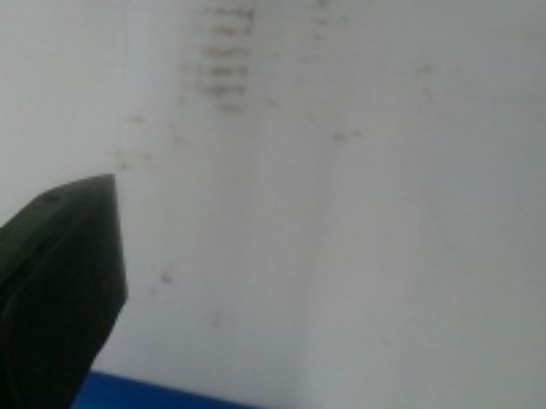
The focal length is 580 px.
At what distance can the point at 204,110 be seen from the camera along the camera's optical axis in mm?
351

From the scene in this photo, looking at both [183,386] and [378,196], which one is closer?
[378,196]

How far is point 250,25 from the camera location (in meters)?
0.33

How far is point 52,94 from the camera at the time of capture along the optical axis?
14.50 inches

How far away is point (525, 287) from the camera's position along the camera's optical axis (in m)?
0.34

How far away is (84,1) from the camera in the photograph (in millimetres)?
351

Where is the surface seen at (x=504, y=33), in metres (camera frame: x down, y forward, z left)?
(-0.094, 0.307, -0.126)

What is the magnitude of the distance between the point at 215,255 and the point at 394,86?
0.15m

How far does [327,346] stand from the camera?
366 millimetres

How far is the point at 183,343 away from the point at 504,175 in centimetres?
22.6

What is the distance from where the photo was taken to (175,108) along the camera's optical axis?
0.35 meters

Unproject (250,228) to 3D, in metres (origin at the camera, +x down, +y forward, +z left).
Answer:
(0.014, 0.360, 0.014)

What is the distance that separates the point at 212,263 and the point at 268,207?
52 mm

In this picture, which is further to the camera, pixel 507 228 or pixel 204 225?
pixel 204 225

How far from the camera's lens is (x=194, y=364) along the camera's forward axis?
388 mm

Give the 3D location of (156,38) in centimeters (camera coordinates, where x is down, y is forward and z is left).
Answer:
(-10.0, 34.7, 7.0)

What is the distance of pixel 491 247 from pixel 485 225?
0.01 meters

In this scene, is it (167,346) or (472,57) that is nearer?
(472,57)

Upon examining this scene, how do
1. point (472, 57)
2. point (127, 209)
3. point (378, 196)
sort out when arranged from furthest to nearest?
point (127, 209) → point (378, 196) → point (472, 57)

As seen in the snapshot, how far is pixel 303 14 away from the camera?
32.7cm

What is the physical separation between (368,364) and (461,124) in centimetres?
15.7

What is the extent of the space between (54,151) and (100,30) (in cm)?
8.3

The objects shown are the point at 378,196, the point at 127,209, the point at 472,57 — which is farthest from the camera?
the point at 127,209
